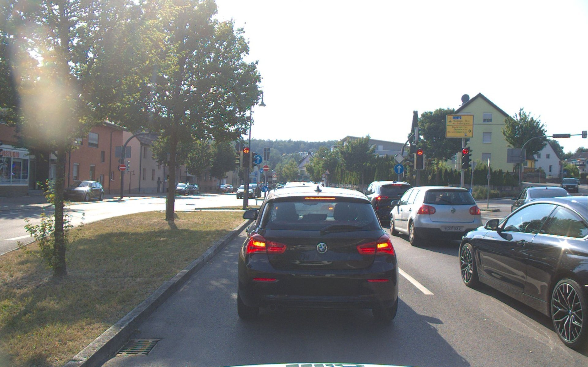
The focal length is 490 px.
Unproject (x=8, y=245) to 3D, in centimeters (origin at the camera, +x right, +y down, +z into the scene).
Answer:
(-663, 141, 1129)

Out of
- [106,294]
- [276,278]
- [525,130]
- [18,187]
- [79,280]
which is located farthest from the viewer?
[525,130]

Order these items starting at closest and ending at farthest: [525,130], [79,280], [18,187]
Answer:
[79,280], [18,187], [525,130]

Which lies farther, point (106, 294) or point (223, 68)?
point (223, 68)

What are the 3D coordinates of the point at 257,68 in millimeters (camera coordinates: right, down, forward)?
(-1419, -3694, 17021)

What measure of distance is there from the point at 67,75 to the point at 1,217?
628 inches

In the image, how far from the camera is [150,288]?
255 inches

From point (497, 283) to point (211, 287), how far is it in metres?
4.18

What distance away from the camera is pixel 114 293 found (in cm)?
608

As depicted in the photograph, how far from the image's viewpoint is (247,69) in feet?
57.7

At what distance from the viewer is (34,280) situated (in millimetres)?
6820

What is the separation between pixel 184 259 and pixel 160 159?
55604 millimetres

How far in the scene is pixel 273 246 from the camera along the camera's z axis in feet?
16.3

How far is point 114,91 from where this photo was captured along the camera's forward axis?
721cm

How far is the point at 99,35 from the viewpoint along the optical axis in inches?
245

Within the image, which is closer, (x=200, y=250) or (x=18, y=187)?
(x=200, y=250)

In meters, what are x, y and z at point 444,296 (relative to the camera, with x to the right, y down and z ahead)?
(1.98, 1.51, 6.73)

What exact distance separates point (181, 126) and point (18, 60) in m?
9.40

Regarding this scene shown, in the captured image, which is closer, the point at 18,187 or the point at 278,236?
the point at 278,236

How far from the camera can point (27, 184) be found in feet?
121

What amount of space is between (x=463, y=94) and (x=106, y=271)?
7486 cm

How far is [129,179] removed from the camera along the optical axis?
200 ft

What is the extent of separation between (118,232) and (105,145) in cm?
4075
